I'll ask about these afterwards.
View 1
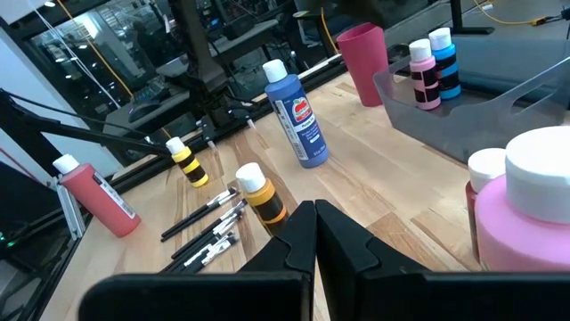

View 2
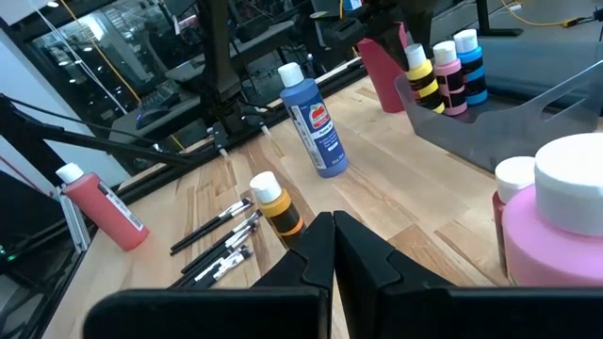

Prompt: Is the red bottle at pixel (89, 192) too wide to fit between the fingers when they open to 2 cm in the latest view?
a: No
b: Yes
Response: b: Yes

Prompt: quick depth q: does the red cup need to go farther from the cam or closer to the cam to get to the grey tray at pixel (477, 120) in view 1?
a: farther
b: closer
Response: b: closer

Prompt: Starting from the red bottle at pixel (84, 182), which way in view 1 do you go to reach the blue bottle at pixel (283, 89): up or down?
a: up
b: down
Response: a: up

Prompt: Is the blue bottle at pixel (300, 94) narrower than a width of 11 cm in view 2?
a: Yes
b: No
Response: a: Yes

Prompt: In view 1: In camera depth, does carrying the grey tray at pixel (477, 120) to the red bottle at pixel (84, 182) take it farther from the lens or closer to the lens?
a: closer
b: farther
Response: b: farther

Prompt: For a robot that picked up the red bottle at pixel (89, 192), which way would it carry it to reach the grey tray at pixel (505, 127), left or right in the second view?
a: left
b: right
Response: b: right

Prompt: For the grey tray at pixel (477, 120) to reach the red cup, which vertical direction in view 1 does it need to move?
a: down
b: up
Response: b: up

